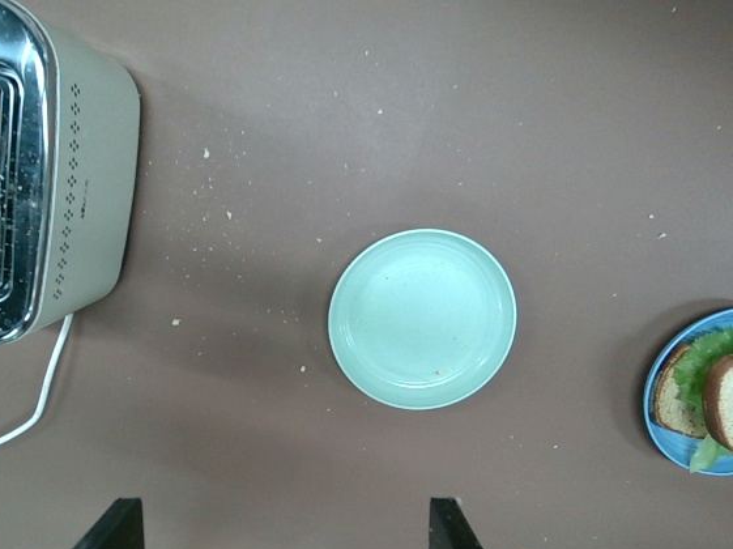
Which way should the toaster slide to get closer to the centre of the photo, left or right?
right

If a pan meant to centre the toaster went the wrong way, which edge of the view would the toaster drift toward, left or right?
left

